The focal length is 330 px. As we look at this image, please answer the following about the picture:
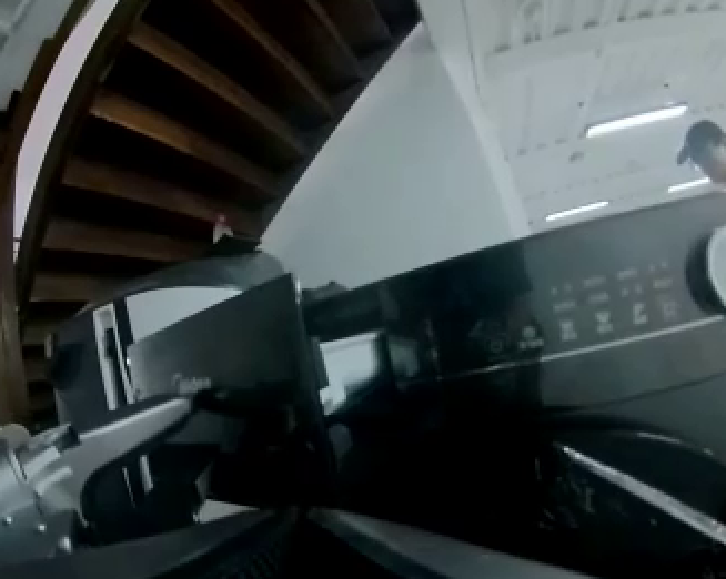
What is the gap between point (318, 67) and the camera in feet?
5.680

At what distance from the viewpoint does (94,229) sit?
1.231 metres

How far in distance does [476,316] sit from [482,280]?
0.091 ft

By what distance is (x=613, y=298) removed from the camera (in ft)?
0.740

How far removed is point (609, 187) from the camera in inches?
168.17

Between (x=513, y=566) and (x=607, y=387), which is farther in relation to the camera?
(x=607, y=387)

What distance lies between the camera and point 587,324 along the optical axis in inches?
9.04

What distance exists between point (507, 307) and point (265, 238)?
6.625 ft

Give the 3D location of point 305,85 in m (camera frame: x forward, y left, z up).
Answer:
(1.640, 0.271, 1.077)

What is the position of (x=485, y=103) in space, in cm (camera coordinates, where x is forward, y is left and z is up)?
(295.3, -115.0, 172.8)

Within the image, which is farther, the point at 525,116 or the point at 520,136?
the point at 520,136

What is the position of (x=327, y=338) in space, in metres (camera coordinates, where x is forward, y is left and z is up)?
(0.307, 0.032, -0.045)

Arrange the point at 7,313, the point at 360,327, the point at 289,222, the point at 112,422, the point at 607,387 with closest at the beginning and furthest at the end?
the point at 112,422 < the point at 607,387 < the point at 360,327 < the point at 7,313 < the point at 289,222

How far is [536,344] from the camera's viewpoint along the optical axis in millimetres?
241

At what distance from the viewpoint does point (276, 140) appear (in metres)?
1.753

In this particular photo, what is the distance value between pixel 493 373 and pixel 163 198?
1.630 meters

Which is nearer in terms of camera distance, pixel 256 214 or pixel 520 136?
pixel 256 214

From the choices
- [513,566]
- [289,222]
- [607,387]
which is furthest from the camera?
[289,222]

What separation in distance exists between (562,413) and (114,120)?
1.473 metres

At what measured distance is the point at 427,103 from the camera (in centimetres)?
193.9

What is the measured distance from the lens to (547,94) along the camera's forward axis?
9.916 feet

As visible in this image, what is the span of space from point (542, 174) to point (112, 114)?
15.723ft

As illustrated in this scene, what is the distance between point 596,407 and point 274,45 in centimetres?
177.7
